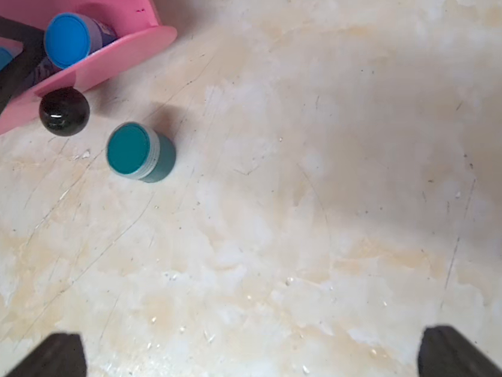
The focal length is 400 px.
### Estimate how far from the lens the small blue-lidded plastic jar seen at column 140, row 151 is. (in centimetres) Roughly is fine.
Close to 25 centimetres.

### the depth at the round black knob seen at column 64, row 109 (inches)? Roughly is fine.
That's 10 inches.

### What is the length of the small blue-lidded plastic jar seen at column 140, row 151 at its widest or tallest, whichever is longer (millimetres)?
About 44 millimetres, I think.

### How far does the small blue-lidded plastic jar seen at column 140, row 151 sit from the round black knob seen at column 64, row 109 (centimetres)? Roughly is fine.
Approximately 6 centimetres.

